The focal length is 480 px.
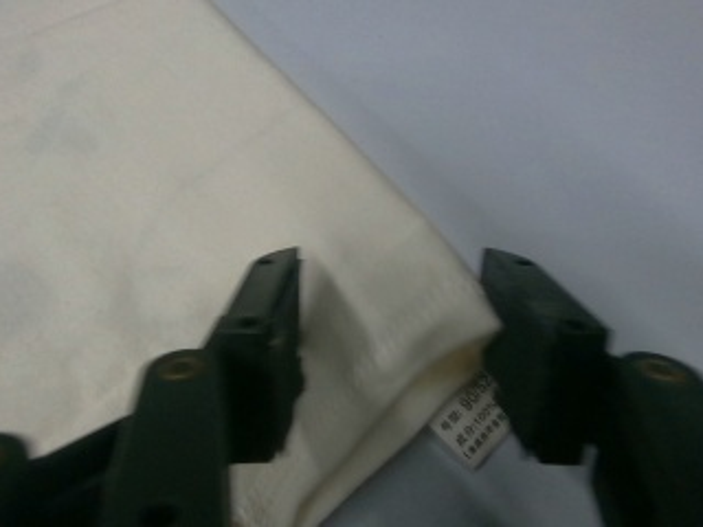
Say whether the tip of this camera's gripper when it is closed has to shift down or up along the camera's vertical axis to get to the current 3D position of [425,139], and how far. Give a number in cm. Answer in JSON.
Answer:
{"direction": "up", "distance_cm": 4.0}

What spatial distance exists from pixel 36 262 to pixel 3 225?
0.02m

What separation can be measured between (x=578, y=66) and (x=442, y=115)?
42 mm

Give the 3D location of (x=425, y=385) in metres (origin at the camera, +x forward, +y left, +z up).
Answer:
(0.084, -0.013, -0.021)

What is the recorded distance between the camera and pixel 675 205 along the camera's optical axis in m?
0.12

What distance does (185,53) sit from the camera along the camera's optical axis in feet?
0.48

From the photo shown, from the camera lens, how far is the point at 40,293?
117mm

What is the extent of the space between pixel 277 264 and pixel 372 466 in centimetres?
3.9

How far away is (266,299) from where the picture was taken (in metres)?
0.08

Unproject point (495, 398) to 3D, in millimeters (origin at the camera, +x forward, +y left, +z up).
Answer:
(89, -27, -25)

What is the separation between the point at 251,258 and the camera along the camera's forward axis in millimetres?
97

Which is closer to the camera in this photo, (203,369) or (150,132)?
(203,369)

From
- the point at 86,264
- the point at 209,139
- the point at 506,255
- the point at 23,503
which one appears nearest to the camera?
the point at 23,503

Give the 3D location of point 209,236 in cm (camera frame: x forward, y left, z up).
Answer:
(10.0, 3.0, 0.6)

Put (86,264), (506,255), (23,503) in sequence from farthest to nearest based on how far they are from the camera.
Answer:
(86,264), (506,255), (23,503)

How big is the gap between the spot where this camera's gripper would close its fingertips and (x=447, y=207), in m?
0.03

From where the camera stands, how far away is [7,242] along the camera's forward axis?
12.4 centimetres

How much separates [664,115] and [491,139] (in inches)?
1.78

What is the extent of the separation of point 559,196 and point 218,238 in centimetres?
8.2

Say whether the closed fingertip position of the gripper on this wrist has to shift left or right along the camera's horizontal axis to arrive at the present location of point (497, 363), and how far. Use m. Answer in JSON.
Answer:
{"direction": "right", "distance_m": 0.019}

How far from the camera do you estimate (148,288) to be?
0.10 metres

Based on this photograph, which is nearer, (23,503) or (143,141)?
(23,503)

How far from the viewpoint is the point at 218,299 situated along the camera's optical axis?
94mm

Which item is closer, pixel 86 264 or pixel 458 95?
pixel 86 264

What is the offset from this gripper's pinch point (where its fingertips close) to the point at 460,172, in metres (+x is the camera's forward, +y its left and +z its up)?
(0.011, -0.021, 0.030)

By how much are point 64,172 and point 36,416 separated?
72 millimetres

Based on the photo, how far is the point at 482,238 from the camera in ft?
0.38
